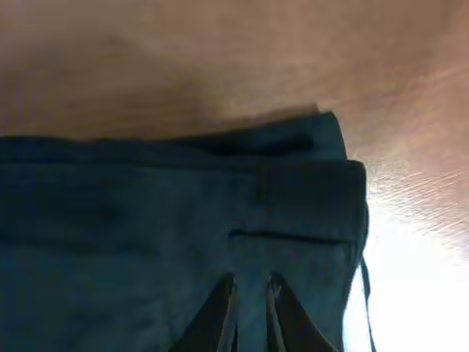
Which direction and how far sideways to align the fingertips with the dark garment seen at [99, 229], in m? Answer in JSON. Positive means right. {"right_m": -0.083}
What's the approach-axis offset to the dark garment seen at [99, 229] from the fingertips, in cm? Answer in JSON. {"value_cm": 6.9}
